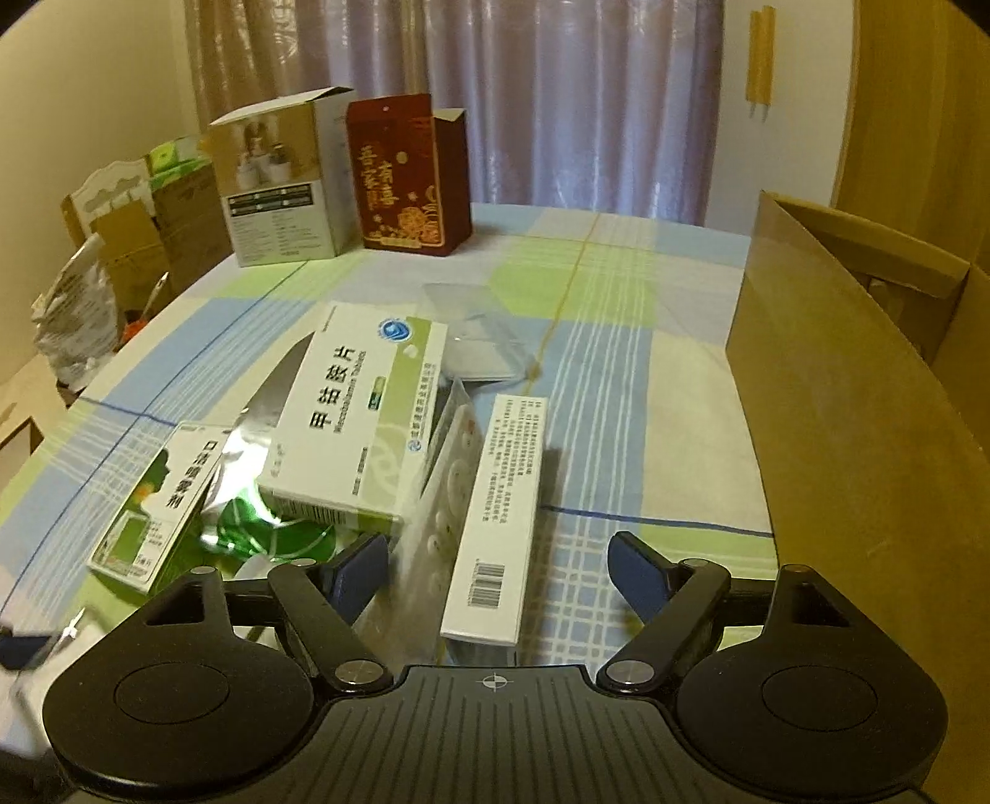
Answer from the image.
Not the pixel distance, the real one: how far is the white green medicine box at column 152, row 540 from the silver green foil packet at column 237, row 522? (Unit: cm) 4.8 cm
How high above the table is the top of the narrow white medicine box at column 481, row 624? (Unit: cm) 3.9 cm
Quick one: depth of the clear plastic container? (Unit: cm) 32.4 cm
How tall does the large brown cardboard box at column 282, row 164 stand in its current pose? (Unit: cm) 17.8 cm
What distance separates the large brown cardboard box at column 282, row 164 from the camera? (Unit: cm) 38.1 cm
